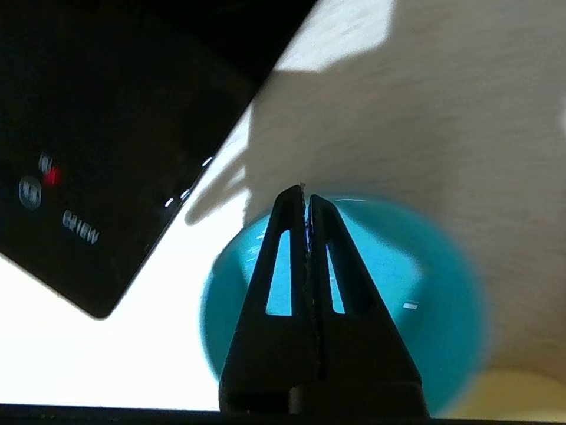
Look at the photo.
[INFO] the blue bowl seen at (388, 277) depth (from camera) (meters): 0.194
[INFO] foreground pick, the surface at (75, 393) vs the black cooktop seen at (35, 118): black cooktop seen at (35, 118)
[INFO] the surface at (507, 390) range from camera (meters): 0.212
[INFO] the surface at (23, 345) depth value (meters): 0.230
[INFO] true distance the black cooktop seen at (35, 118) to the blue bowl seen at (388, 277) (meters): 0.194
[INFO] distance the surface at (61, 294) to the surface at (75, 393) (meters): 0.070
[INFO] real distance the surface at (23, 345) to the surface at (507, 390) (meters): 0.284
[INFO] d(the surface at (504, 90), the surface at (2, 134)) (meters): 0.247
